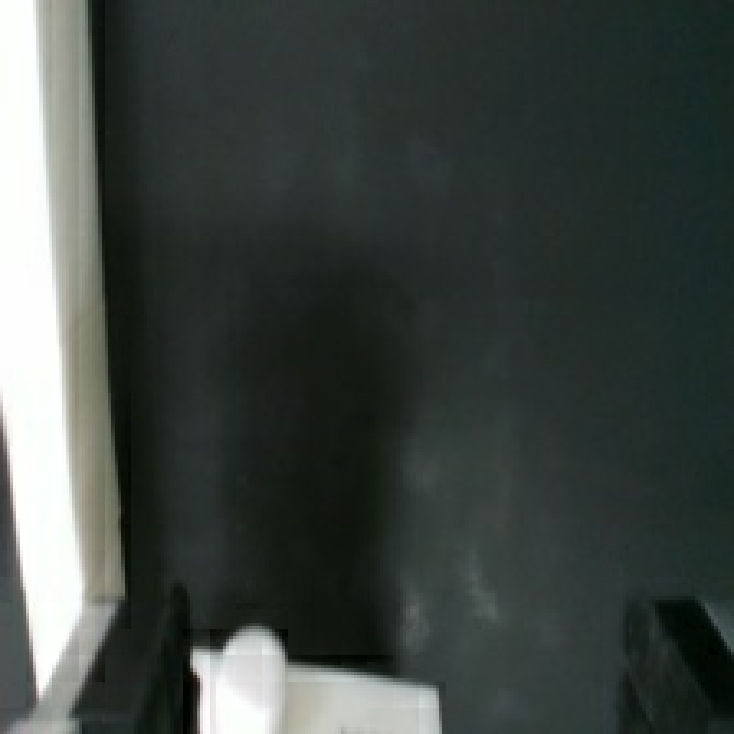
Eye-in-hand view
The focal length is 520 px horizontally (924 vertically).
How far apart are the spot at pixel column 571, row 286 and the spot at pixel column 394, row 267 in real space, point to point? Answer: roughly 6.8 cm
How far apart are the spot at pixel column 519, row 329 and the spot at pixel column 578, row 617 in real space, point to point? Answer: roughly 8.0 cm
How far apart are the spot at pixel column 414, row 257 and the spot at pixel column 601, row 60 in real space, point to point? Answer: roughly 7.5 cm
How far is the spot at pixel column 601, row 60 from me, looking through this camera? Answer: roughly 18.2 cm
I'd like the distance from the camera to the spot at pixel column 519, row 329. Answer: roughly 20.0 cm
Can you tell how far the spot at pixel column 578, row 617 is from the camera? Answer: roughly 22.5 cm
